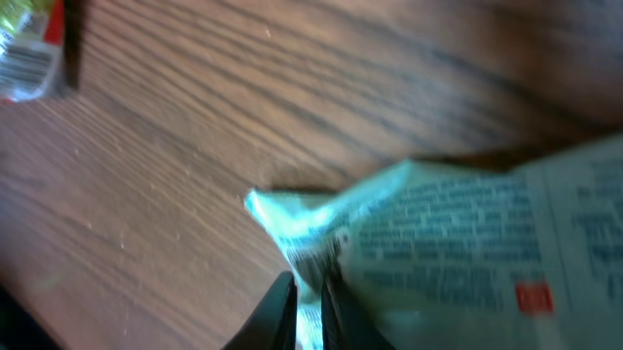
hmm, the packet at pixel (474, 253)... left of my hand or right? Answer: right
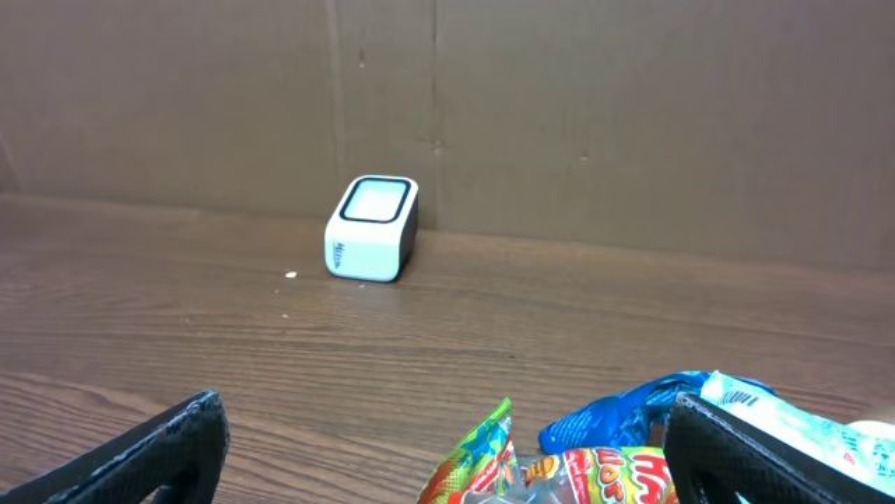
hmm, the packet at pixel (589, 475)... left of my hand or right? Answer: right
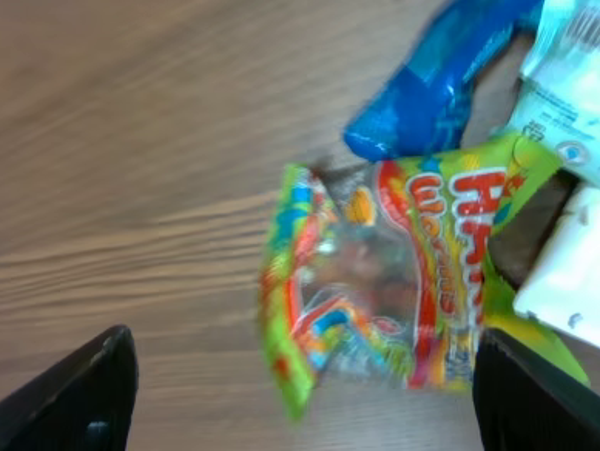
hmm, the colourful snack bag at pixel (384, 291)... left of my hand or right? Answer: right
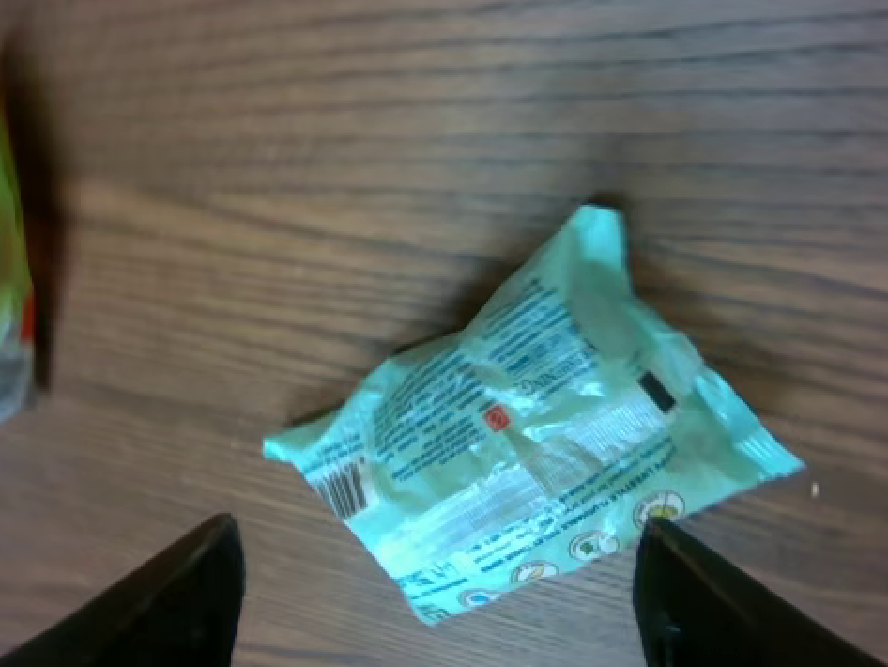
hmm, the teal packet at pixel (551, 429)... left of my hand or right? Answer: right
